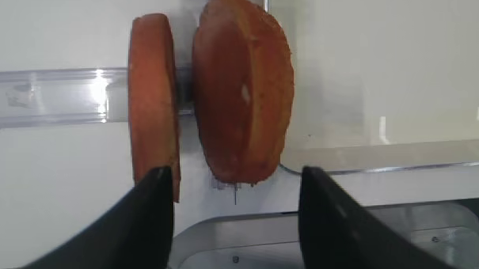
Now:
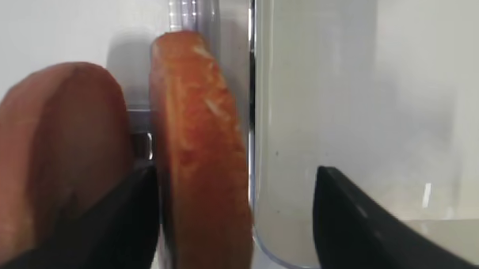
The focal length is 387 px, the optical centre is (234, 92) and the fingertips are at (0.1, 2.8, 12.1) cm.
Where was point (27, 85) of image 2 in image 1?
[146, 17]
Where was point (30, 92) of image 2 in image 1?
[149, 21]
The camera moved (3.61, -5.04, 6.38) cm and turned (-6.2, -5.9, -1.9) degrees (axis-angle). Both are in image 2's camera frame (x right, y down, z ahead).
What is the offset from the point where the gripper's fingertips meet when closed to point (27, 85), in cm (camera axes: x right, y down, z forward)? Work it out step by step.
Match in image 1: (146, 17)
Lens distortion: small
With the camera's turn undone = (146, 17) rotated by (6.2, 5.9, 1.9) degrees = (189, -28)
Shift in x = 189 − 27 = 162 px
Pixels from centre = 189 − 234 = -45 px
Depth = (focal length × move right − pixels from centre × move ahead) ÷ shift = (387 × 3.61 − (-45) × 6.38) ÷ 162 = (1397.07 − (-287.1)) ÷ 162 = 1684.17 ÷ 162 = 10.4 cm
Right of the camera = (x − centre x) × depth ÷ focal length = (27 − 234) × 10.4 ÷ 387 = -5.6 cm
Down from the camera = (y − centre y) × depth ÷ focal length = (85 − 92) × 10.4 ÷ 387 = -0.2 cm
From the fingertips = (right, down, depth) − fingertips = (-5.6, -0.2, 10.4) − (0.1, 2.8, 12.1) = (-5.7, -3.0, -1.7) cm
Would the fingertips close on that exact spot? no
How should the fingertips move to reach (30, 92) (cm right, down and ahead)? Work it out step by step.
Match in image 1: (149, 21)
Lens distortion: small
With the camera's turn undone = (149, 21) rotated by (6.2, 5.9, 1.9) degrees = (191, -24)
Shift in x = 191 − 30 = 161 px
Pixels from centre = 191 − 234 = -43 px
Depth = (focal length × move right − pixels from centre × move ahead) ÷ shift = (387 × 3.61 − (-43) × 6.38) ÷ 161 = (1397.07 − (-274.34)) ÷ 161 = 1671.41 ÷ 161 = 10.4 cm
Right of the camera = (x − centre x) × depth ÷ focal length = (30 − 234) × 10.4 ÷ 387 = -5.5 cm
Down from the camera = (y − centre y) × depth ÷ focal length = (92 − 92) × 10.4 ÷ 387 = 0.0 cm
From the fingertips = (right, down, depth) − fingertips = (-5.5, 0.0, 10.4) − (0.1, 2.8, 12.1) = (-5.6, -2.8, -1.7) cm
Would the fingertips close on that exact spot? no
